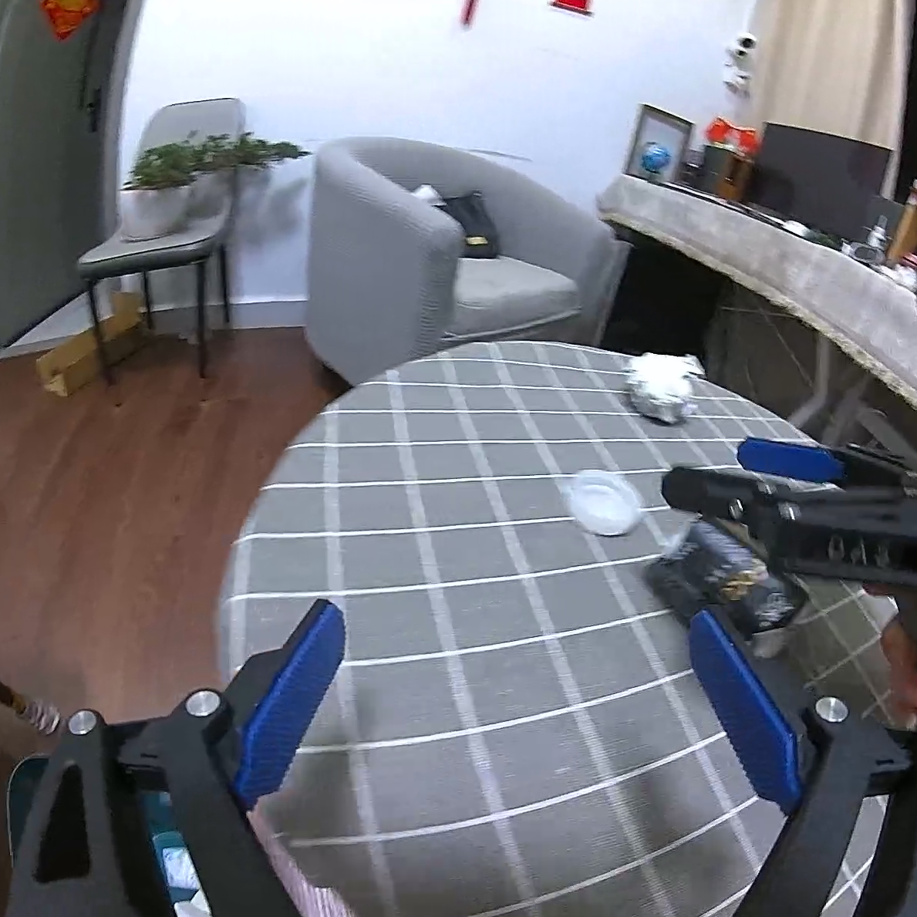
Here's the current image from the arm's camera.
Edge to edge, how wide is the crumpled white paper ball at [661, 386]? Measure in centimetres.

5.3

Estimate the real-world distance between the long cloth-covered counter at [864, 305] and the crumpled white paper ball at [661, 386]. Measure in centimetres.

76.2

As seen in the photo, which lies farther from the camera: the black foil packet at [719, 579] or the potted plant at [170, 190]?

potted plant

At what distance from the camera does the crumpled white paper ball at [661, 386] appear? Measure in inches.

12.8

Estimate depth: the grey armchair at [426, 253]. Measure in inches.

29.8

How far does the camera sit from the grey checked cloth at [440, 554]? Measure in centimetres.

20.5

